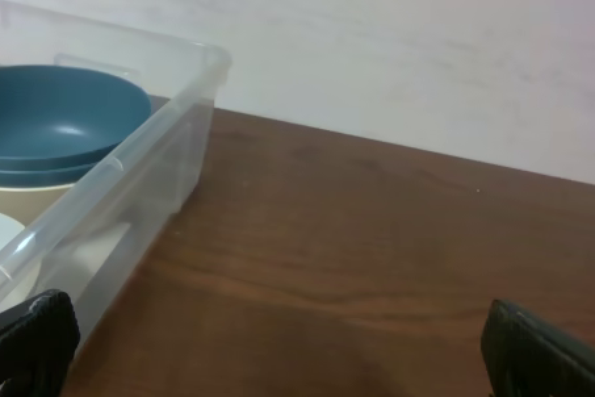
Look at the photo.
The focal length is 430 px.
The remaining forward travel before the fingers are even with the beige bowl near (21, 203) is 17 centimetres.
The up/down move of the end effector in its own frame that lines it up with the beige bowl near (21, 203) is 6 centimetres down.
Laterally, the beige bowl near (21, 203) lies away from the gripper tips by 16 centimetres to the left.
